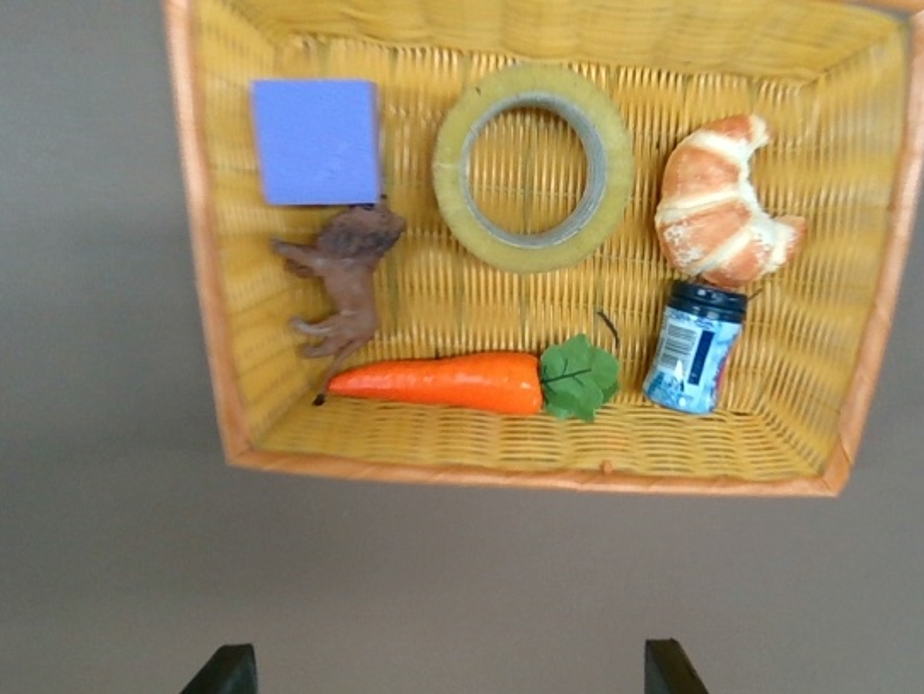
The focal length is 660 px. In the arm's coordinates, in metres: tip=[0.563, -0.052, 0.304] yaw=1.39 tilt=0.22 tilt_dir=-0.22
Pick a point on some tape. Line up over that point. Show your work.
Tape: pixel (554, 89)
Where the gripper would land: (478, 362)
Error right in the image ≈ 0.044 m
Error up in the image ≈ 0.159 m
Image right, in the arm's axes = (cos(yaw), sin(yaw)) = (cos(1.39), sin(1.39)) = (0.180, 0.984)
Image up, in the arm's axes = (-sin(yaw), cos(yaw)) = (-0.984, 0.180)
Move = error right × image right + error up × image up = 0.044 × (0.180, 0.984) + 0.159 × (-0.984, 0.180) = (-0.149, 0.072) m
Target = tip + move = (0.563, -0.052) + (-0.149, 0.072) = (0.414, 0.020) m
Length of the move = √((-0.149)² + 0.072²) = 0.165 m
Lined up already (within 0.02 m)? 0.165 ≥ 0.02, so no
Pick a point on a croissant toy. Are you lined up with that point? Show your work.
Croissant toy: pixel (715, 229)
Where the gripper would land: (478, 362)
Error right in the image ≈ 0.139 m
Error up in the image ≈ 0.084 m
Image right, in the arm's axes = (cos(yaw), sin(yaw)) = (cos(1.39), sin(1.39)) = (0.180, 0.984)
Image up, in the arm's axes = (-sin(yaw), cos(yaw)) = (-0.984, 0.180)
Move = error right × image right + error up × image up = 0.139 × (0.180, 0.984) + 0.084 × (-0.984, 0.180) = (-0.058, 0.152) m
Target = tip + move = (0.563, -0.052) + (-0.058, 0.152) = (0.505, 0.100) m
Length of the move = √((-0.058)² + 0.152²) = 0.163 m
Lined up (within 0.02 m)? 0.163 ≥ 0.02, so no
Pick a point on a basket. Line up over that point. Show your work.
Basket: pixel (839, 75)
Where the gripper would land: (478, 362)
Error right in the image ≈ 0.210 m
Error up in the image ≈ 0.169 m
Image right, in the arm's axes = (cos(yaw), sin(yaw)) = (cos(1.39), sin(1.39)) = (0.180, 0.984)
Image up, in the arm's axes = (-sin(yaw), cos(yaw)) = (-0.984, 0.180)
Move = error right × image right + error up × image up = 0.210 × (0.180, 0.984) + 0.169 × (-0.984, 0.180) = (-0.128, 0.237) m
Target = tip + move = (0.563, -0.052) + (-0.128, 0.237) = (0.435, 0.185) m
Length of the move = √((-0.128)² + 0.237²) = 0.269 m
Lined up already (within 0.02 m)? 0.269 ≥ 0.02, so no
